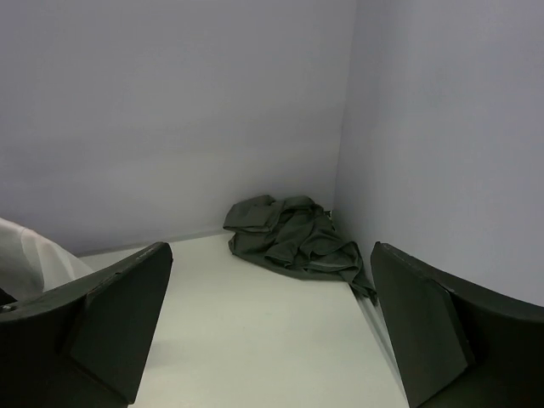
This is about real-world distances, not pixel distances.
The direct distance between the spot at pixel (382, 267) and the spot at pixel (318, 63) works out to 0.601 m.
The direct distance between the spot at pixel (150, 172) and the spot at pixel (249, 303) works out to 0.347 m.
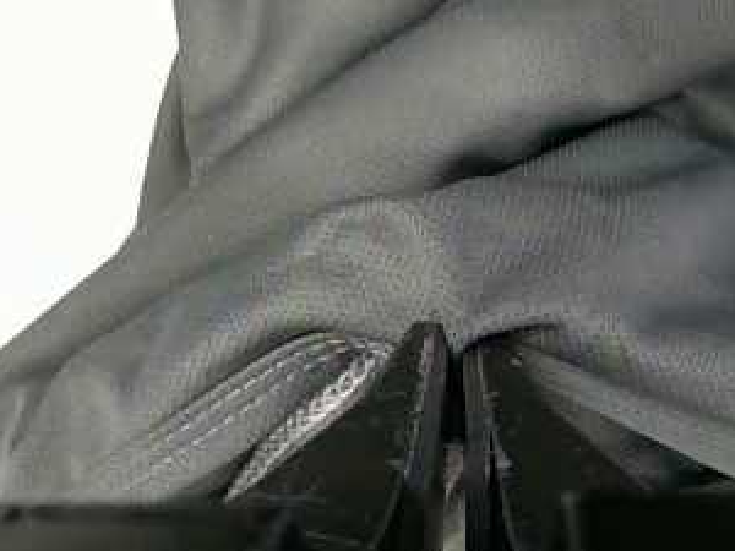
The direct distance between the spot at pixel (542, 307) and the spot at pixel (515, 417) works out to 0.062 m.
The direct distance between the spot at pixel (207, 326) and the spot at pixel (8, 37) works out to 0.091 m.
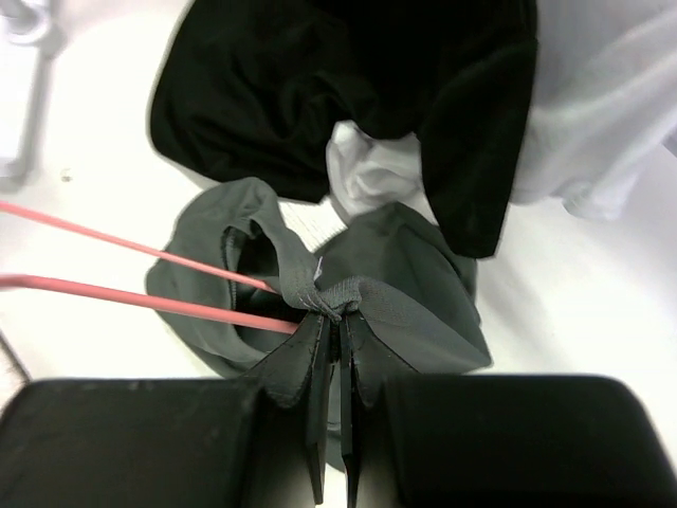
The direct distance between the spot at pixel (499, 171) and the spot at pixel (208, 102) works out to 0.318 m.
The direct distance between the spot at pixel (565, 240) and the spot at pixel (415, 92) works out to 0.253 m.
